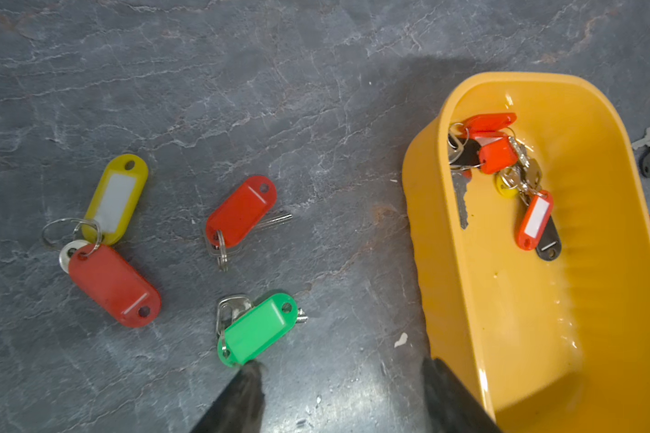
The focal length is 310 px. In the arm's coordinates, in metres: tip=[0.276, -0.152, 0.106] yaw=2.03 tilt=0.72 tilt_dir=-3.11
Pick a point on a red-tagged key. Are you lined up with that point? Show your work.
Red-tagged key: at (103, 274)
Going straight down, the gripper lands at: (287, 316)
Offset right in the picture ≈ -0.095 m
Offset up in the picture ≈ 0.025 m
Picture right, in the arm's axes = (cos(yaw), sin(yaw)) = (cos(2.03), sin(2.03)) = (-0.443, 0.896)
Picture up, in the arm's axes = (-sin(yaw), cos(yaw)) = (-0.896, -0.443)
Move = offset right × picture right + offset up × picture up = -0.095 × (-0.443, 0.896) + 0.025 × (-0.896, -0.443) = (0.020, -0.096) m
Goal = tip + move = (0.276, -0.152) + (0.020, -0.096) = (0.296, -0.248) m
Distance to move = √(0.020² + (-0.096)²) = 0.098 m
Lined up (within 0.02 m)? 0.098 ≥ 0.02, so no
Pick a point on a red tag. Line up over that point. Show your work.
Red tag: at (249, 202)
Going straight down, the gripper lands at: (287, 316)
Offset right in the picture ≈ -0.025 m
Offset up in the picture ≈ 0.064 m
Picture right, in the arm's axes = (cos(yaw), sin(yaw)) = (cos(2.03), sin(2.03)) = (-0.443, 0.896)
Picture up, in the arm's axes = (-sin(yaw), cos(yaw)) = (-0.896, -0.443)
Move = offset right × picture right + offset up × picture up = -0.025 × (-0.443, 0.896) + 0.064 × (-0.896, -0.443) = (-0.046, -0.051) m
Goal = tip + move = (0.276, -0.152) + (-0.046, -0.051) = (0.230, -0.203) m
Distance to move = √((-0.046)² + (-0.051)²) = 0.069 m
Lined up before moving (within 0.02 m)? 0.069 ≥ 0.02, so no
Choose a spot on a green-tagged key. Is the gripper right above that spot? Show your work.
Green-tagged key: at (261, 326)
Going straight down, the gripper lands at: (287, 316)
Offset right in the picture ≈ -0.016 m
Offset up in the picture ≈ -0.005 m
Picture right, in the arm's axes = (cos(yaw), sin(yaw)) = (cos(2.03), sin(2.03)) = (-0.443, 0.896)
Picture up, in the arm's axes = (-sin(yaw), cos(yaw)) = (-0.896, -0.443)
Move = offset right × picture right + offset up × picture up = -0.016 × (-0.443, 0.896) + (-0.005) × (-0.896, -0.443) = (0.012, -0.012) m
Goal = tip + move = (0.276, -0.152) + (0.012, -0.012) = (0.288, -0.164) m
Distance to move = √(0.012² + (-0.012)²) = 0.017 m
Lined up (within 0.02 m)? 0.017 < 0.02, so yes
